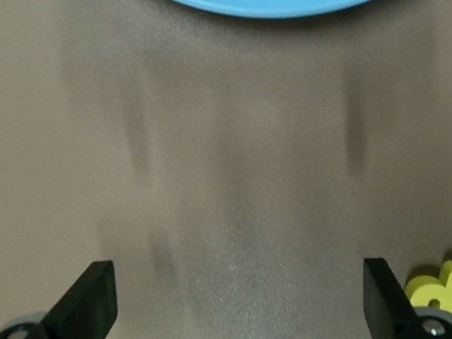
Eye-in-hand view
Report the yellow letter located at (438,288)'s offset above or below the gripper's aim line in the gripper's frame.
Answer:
2.3 centimeters down.
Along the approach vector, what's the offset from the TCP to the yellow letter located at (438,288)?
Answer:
~2.2 centimeters.
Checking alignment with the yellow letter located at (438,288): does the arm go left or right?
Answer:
Right.
